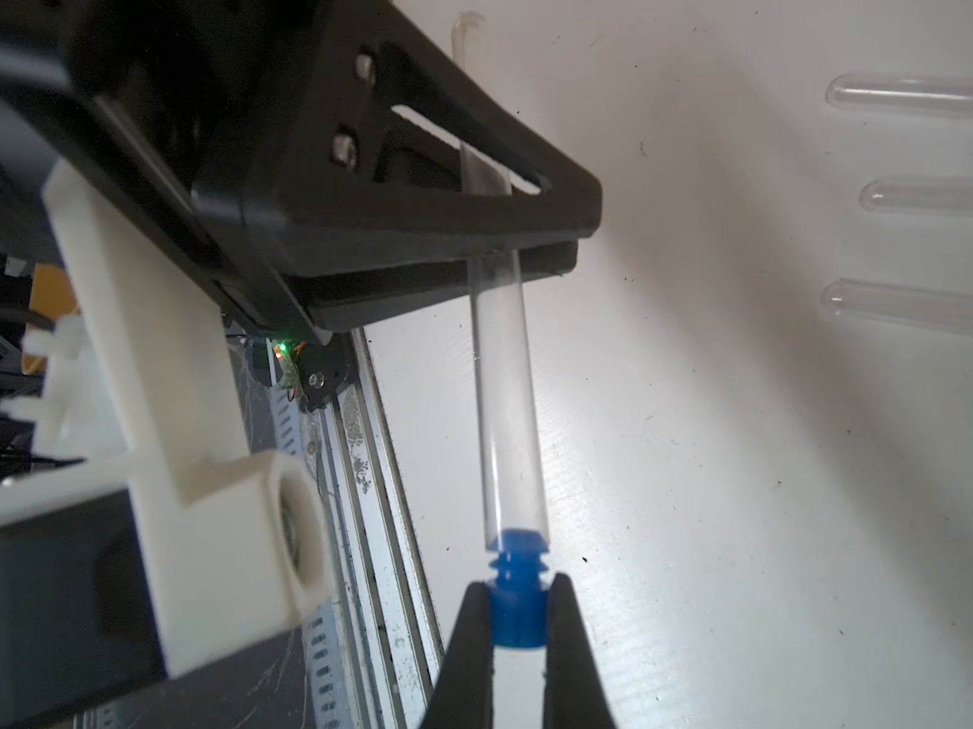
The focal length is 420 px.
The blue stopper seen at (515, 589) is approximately 1.2 centimeters in width.
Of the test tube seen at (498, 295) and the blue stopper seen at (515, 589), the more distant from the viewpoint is the test tube.
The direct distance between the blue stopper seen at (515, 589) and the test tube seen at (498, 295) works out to 6.4 centimeters.
